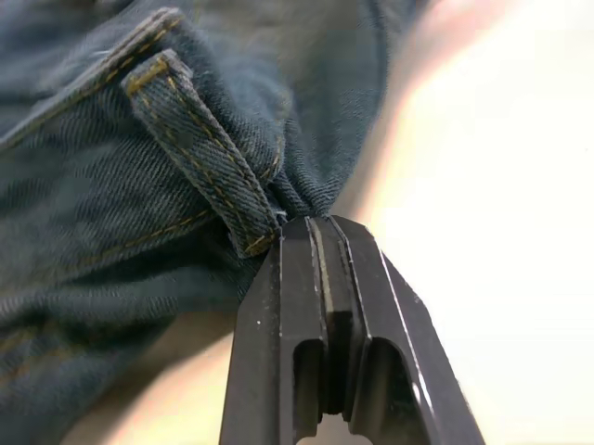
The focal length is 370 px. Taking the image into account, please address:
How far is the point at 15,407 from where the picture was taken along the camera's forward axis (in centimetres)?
9.1

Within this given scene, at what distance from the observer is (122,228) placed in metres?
0.088

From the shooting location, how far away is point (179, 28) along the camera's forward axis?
0.241ft

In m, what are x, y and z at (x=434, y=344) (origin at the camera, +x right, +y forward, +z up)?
(0.022, 0.057, -0.019)

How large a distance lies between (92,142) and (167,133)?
0.86 inches

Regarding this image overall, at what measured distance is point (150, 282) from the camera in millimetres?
93

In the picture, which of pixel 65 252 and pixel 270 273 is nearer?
pixel 270 273

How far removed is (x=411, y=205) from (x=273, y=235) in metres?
0.054

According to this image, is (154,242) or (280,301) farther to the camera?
(154,242)

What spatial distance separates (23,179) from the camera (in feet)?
0.292

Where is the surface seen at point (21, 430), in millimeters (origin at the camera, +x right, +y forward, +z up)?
(-69, 91, -53)

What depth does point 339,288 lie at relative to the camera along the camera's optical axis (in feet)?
0.211

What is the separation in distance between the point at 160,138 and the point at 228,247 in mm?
29

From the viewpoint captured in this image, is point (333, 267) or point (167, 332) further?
point (167, 332)

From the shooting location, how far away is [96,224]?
0.089 metres

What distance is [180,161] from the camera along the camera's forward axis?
79 millimetres

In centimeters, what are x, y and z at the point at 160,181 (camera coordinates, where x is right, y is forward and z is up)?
(-3.1, 8.4, 0.9)

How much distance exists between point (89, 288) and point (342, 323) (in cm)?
6.8

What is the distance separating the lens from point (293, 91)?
11.9 cm

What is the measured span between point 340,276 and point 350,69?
0.086 meters
